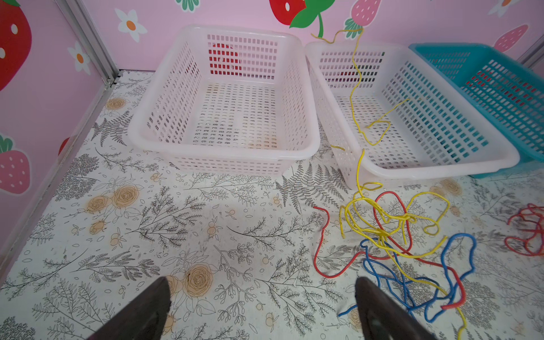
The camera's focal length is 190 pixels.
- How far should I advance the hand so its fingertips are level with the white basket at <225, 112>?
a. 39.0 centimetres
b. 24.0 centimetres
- a.
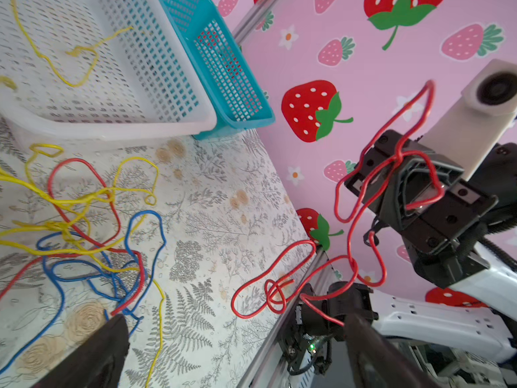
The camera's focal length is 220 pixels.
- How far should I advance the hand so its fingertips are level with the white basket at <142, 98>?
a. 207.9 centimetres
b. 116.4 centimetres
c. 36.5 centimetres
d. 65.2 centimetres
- c.
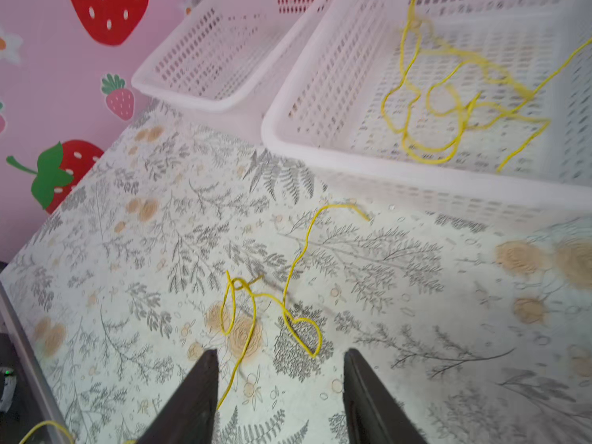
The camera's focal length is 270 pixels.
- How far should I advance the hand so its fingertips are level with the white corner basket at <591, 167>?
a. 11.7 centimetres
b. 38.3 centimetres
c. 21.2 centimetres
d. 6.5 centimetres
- a.
